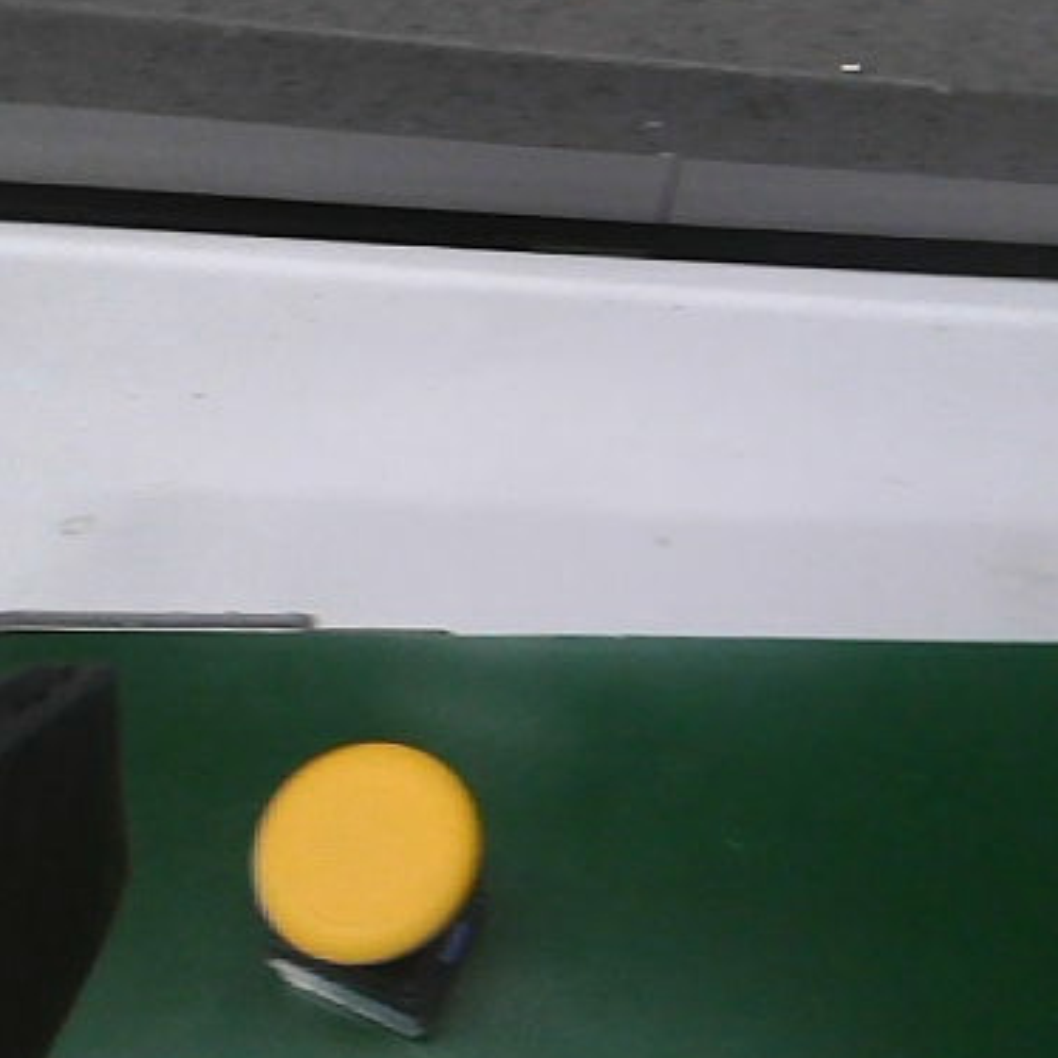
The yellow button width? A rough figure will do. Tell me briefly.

To grasp the yellow button, the gripper must open about 0.04 metres.

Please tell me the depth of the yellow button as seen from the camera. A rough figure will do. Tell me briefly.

From where the picture was taken, the yellow button is about 0.24 metres away.

